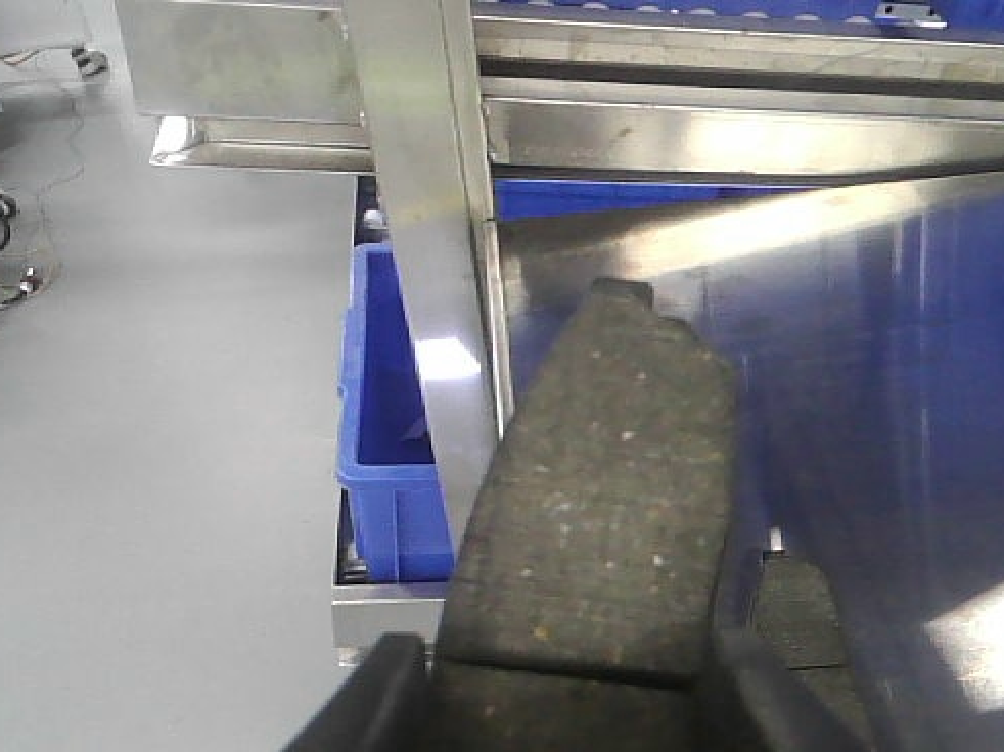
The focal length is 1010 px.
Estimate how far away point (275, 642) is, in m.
1.325
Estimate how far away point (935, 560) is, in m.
0.401
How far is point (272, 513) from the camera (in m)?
1.478
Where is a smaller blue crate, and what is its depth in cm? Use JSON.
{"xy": [409, 536], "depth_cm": 90.8}
